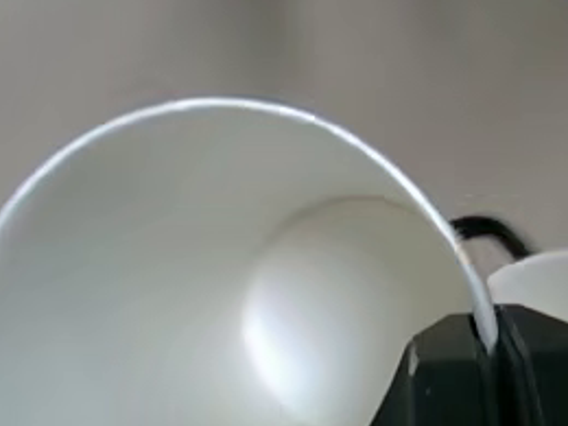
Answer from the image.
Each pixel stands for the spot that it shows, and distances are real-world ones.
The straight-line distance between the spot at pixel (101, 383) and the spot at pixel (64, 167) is 4.0 cm.
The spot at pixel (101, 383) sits 13.3 cm from the camera.
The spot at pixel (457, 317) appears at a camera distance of 9.4 cm.
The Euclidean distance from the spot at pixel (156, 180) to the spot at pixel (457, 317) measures 4.8 cm.
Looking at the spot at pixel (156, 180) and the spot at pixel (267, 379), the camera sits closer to the spot at pixel (156, 180).
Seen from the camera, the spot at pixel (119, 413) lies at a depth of 13.5 cm.
